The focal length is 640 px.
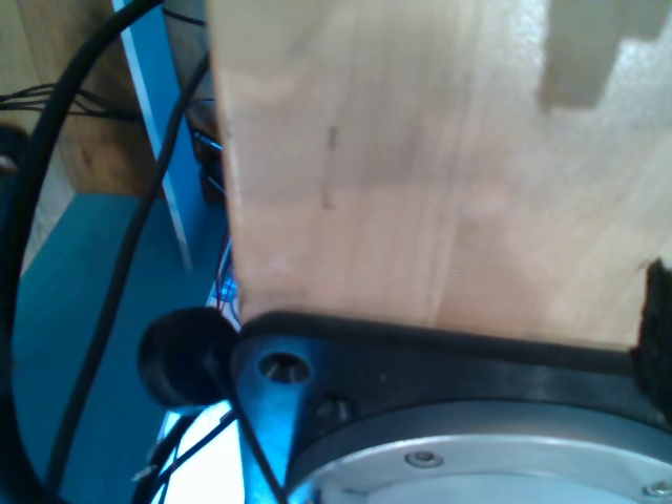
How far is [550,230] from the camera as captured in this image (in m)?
0.120

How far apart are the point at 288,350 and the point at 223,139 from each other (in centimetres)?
5.5

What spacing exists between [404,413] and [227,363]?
4.9 cm

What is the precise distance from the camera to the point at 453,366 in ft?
0.471

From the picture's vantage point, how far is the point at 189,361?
0.527 ft

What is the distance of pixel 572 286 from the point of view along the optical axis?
129mm

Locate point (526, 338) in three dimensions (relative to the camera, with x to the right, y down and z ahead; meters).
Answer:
(0.043, 0.018, 0.142)

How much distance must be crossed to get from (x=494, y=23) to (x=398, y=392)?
8.8 cm

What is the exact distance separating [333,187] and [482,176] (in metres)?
0.027

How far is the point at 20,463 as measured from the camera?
0.186m

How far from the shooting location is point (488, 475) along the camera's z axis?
0.143 metres

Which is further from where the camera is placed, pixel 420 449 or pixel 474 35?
pixel 420 449

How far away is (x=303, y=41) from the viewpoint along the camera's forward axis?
3.97 inches

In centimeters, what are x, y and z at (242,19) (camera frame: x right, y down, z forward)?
(-1.4, -3.7, 10.0)

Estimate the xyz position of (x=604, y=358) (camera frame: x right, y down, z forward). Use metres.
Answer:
(0.059, 0.022, 0.140)

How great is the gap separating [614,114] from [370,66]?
40 mm

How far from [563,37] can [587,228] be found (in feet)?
0.124

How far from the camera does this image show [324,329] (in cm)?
14.5

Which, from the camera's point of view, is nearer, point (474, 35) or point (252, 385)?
point (474, 35)

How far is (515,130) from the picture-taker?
0.349ft

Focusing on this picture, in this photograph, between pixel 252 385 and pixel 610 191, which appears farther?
pixel 252 385
